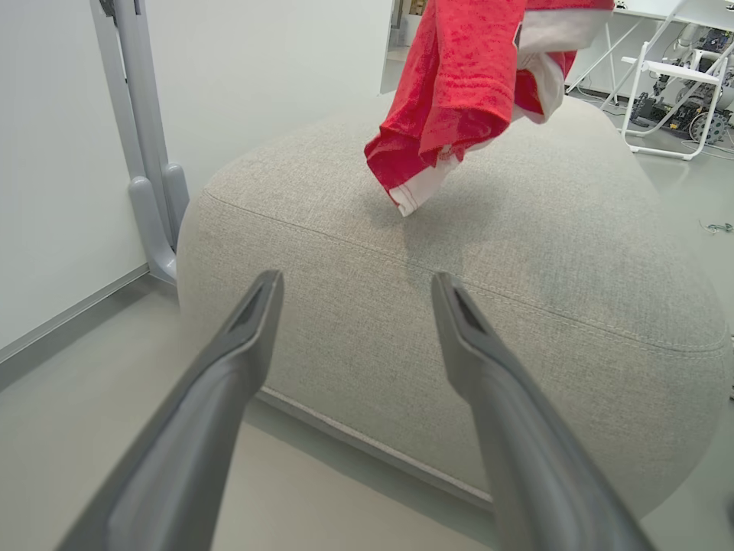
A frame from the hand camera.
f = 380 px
(1) Can you see the seat? Write 1 for yes and 0 for no.
Solution: 1
(2) how far away is pixel (732, 141) from the camera in this shot
Answer in cm. Digits only.
Solution: 243.3
